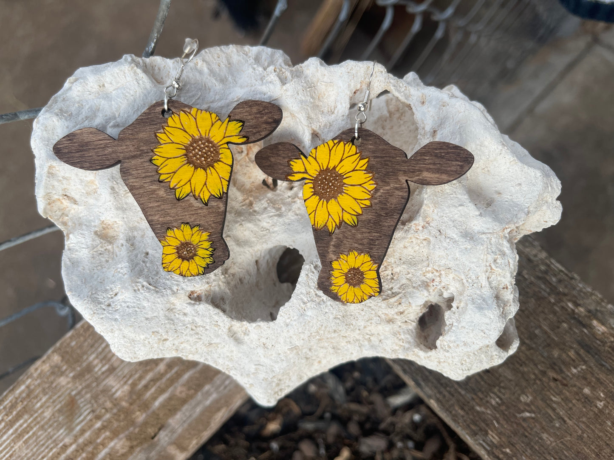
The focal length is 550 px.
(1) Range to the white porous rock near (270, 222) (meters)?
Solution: 0.181 meters
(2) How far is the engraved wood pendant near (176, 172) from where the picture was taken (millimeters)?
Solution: 161 millimeters
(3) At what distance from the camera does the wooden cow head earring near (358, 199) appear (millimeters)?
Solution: 162 millimeters
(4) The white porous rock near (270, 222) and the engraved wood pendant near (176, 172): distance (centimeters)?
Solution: 3.6 centimeters
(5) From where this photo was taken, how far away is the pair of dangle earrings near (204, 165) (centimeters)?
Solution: 16.0 centimeters
